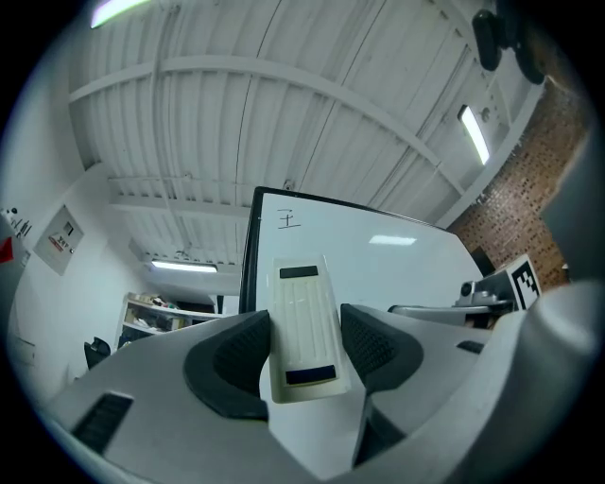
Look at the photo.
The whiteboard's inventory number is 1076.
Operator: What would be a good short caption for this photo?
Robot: Gripper holding a pale object by a whiteboard
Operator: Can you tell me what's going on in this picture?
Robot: A gripper with black finger pads holds a pale, ridged object with dark strips at both ends in front of a whiteboard, under a white beamed ceiling.
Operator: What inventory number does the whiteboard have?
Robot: The whiteboard's inventory number is 1076.
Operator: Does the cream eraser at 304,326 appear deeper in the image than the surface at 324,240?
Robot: no
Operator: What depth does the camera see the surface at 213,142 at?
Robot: Approximately 103.7 centimetres.
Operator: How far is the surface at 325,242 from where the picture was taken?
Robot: Depth: 20.9 centimetres.
